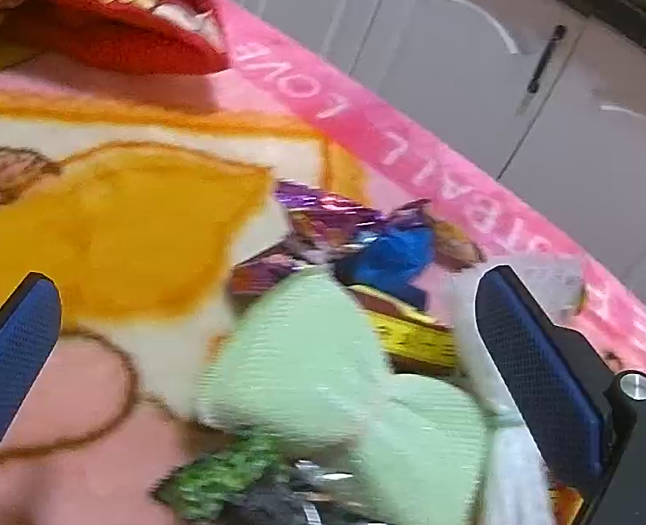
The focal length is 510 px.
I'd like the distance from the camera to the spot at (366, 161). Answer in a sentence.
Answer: I'd say 38.6 cm.
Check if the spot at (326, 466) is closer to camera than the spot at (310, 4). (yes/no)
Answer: yes
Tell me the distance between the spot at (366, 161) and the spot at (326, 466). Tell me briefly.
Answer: Around 25.7 cm.
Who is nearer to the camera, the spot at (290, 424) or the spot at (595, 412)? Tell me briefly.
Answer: The spot at (595, 412), I think.
